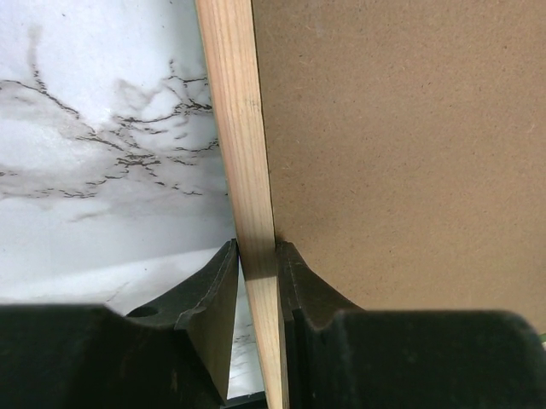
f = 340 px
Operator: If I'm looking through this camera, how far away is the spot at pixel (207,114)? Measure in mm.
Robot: 123 millimetres
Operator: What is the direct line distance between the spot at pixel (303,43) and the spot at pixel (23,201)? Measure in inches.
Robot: 4.7 inches
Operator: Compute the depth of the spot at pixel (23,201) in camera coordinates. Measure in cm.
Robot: 12.3 centimetres
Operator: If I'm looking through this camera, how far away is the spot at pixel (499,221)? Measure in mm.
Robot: 195 millimetres
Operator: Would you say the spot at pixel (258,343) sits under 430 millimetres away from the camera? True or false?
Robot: true
